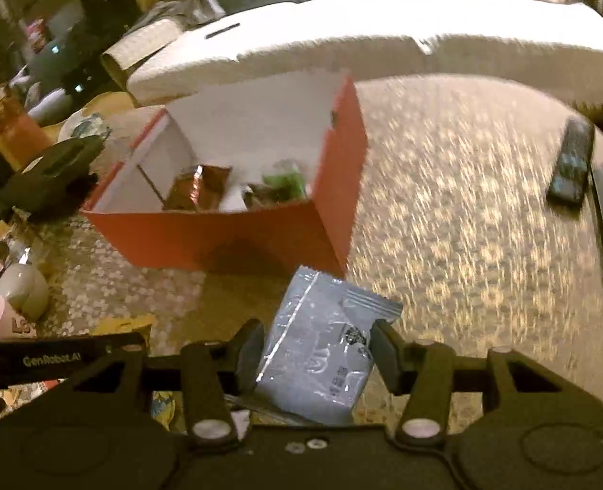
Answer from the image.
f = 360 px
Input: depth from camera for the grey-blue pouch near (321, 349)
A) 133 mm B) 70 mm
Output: A)
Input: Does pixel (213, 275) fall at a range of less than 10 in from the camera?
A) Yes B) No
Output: B)
